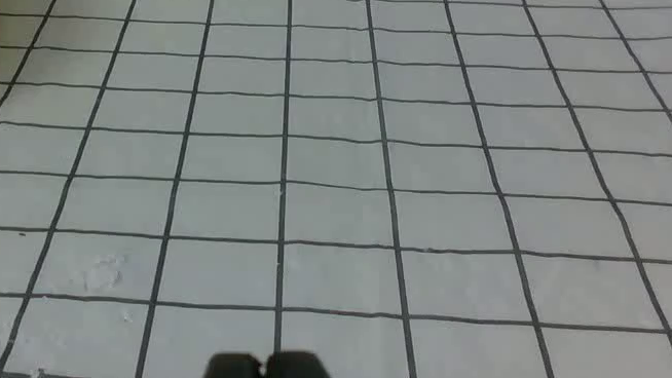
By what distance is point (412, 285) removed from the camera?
381mm

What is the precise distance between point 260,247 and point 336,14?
0.224 metres

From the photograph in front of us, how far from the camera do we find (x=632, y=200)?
1.435ft

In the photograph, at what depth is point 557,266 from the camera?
39.7 centimetres

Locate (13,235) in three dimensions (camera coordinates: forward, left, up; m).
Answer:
(0.384, 0.136, -0.020)

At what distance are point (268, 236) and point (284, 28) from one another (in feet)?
0.632

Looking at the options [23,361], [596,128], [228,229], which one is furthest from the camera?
[596,128]

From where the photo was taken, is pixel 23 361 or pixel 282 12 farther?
pixel 282 12

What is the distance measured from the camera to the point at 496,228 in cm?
41.5

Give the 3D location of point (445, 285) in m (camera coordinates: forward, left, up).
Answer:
(0.382, -0.044, -0.039)

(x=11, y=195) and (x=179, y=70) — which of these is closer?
(x=11, y=195)

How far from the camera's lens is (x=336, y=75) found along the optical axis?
51.0cm

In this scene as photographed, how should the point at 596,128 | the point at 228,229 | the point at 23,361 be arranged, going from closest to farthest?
the point at 23,361 < the point at 228,229 < the point at 596,128

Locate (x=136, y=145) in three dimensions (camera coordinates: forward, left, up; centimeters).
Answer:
(44.4, 9.7, 2.1)

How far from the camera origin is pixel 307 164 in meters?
0.442

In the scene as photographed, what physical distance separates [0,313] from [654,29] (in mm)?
415

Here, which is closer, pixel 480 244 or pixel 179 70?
pixel 480 244

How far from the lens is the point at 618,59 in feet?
1.790

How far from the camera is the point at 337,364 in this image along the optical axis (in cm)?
34.4

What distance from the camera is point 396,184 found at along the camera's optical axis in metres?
0.435

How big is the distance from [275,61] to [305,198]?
0.125 meters

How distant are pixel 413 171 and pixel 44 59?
21.6 centimetres

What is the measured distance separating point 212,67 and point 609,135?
0.209m
